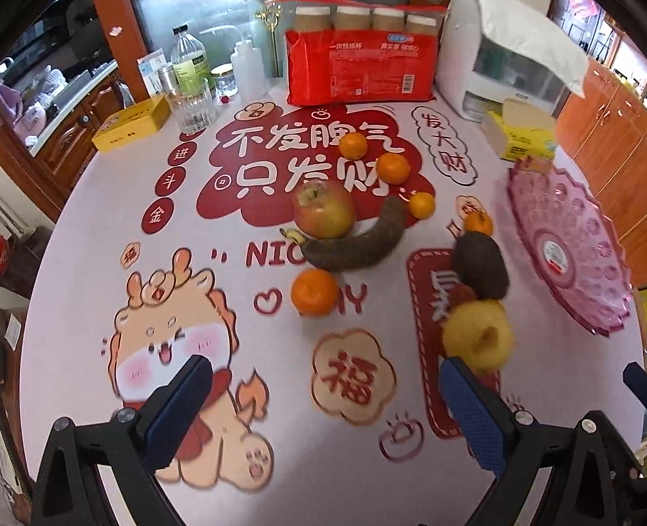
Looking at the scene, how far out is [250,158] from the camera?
0.378 meters

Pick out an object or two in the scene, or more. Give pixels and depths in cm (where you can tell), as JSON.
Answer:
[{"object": "kitchen counter", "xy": [76, 101]}, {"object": "printed red-and-white cloth", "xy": [278, 348], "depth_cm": 25.2}]

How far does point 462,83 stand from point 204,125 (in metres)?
0.486

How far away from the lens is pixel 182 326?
262 millimetres

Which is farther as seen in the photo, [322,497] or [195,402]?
[322,497]

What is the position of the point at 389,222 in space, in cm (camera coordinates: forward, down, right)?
(28.8, -4.4, 7.2)

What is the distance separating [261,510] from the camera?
0.173 meters

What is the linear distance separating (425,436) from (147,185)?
515mm

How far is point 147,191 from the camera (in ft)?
1.183

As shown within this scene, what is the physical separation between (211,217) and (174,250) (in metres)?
0.064

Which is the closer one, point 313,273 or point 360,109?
point 313,273

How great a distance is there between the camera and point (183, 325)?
0.262m

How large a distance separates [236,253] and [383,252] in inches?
6.46

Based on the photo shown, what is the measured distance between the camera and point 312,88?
403 mm

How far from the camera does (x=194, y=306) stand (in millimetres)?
272

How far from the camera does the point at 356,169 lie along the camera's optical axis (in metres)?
0.364

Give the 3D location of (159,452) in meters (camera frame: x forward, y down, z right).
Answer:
(0.058, 0.058, -0.052)

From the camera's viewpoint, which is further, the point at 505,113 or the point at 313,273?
the point at 505,113
